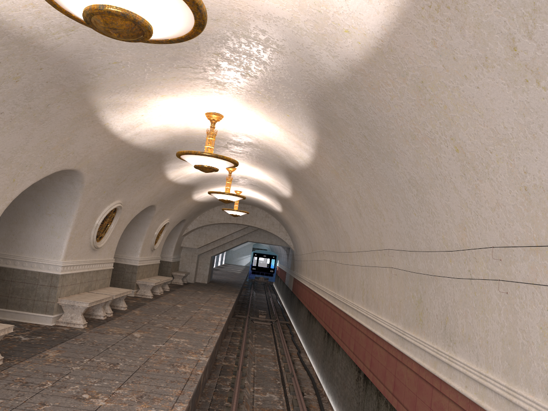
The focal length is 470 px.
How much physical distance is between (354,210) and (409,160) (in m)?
3.08

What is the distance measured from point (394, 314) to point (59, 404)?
4.06 metres

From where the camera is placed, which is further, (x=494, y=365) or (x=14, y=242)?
(x=14, y=242)

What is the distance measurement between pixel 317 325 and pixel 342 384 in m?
4.31

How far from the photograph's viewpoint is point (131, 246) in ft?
49.8

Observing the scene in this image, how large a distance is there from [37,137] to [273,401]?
6990mm

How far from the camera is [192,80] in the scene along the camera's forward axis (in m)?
6.19

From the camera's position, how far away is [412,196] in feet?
15.6

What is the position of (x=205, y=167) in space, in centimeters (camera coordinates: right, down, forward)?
(-107, -60, 741)

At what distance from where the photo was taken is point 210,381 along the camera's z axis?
10369 millimetres

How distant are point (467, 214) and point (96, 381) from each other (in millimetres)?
4960

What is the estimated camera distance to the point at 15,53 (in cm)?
455

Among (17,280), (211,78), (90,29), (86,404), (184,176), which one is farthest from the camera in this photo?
(184,176)

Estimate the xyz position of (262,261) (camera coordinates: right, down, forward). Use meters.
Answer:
(-0.93, 4.53, 38.41)

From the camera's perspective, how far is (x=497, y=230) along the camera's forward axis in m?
3.33

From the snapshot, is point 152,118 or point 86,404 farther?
point 152,118

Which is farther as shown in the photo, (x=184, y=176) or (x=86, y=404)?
(x=184, y=176)

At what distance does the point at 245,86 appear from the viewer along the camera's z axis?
605 centimetres

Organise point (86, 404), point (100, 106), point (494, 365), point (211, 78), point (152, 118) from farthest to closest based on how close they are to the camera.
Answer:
point (152, 118), point (100, 106), point (211, 78), point (86, 404), point (494, 365)

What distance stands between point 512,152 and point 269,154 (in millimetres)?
6812

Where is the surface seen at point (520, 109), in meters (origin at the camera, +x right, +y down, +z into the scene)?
(1.35, -0.53, 2.60)

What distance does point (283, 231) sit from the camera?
21.9 m

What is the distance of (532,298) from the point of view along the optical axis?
3.05 meters
